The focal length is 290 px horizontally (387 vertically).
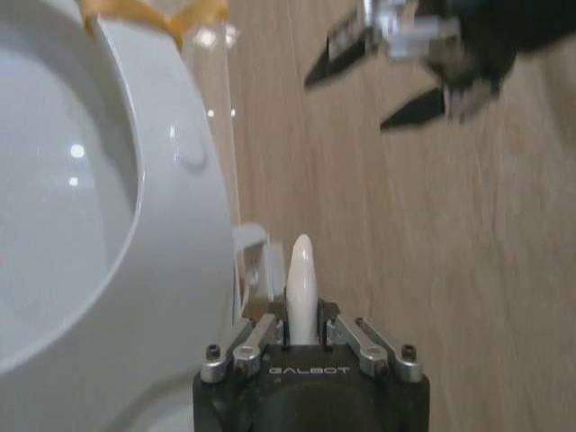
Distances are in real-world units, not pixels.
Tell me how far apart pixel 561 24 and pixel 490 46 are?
0.124 feet

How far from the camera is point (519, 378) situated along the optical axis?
373 millimetres

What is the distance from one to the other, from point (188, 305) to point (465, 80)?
0.268m

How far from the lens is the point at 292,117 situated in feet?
2.209

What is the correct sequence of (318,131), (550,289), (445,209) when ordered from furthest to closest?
(318,131), (445,209), (550,289)

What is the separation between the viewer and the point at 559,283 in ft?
1.138

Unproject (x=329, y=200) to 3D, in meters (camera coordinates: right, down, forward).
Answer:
(0.076, -0.034, 0.594)

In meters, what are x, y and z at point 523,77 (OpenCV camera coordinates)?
(0.296, -0.140, 0.373)

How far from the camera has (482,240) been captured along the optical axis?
403 mm

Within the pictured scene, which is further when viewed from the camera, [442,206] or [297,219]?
[297,219]

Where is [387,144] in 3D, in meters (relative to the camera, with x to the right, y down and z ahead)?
(0.164, -0.101, 0.505)

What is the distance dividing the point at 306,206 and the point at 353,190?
4.75 inches

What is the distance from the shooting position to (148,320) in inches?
8.88

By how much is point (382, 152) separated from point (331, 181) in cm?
11.6

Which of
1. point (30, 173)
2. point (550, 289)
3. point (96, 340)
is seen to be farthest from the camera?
point (550, 289)

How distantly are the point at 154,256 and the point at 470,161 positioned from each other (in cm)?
41.6

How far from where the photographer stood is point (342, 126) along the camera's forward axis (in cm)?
57.3

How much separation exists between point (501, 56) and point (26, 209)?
0.396 meters

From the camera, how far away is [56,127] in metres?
0.283

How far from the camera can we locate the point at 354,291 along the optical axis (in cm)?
55.0

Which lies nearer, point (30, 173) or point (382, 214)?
point (30, 173)

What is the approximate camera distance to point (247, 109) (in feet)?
2.607

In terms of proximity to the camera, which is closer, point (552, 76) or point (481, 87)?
point (481, 87)
